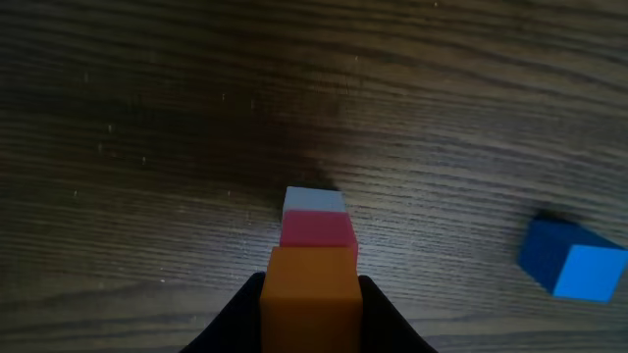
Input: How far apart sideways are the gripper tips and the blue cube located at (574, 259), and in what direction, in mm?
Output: 112 millimeters to the right
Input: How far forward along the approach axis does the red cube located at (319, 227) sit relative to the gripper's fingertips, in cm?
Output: 2.5 centimeters
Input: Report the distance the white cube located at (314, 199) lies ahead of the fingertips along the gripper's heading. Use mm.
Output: 50 millimeters
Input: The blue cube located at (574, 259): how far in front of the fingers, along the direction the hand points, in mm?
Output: 42 millimeters
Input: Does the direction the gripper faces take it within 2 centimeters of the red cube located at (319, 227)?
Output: yes
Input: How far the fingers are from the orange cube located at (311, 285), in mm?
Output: 15 millimeters
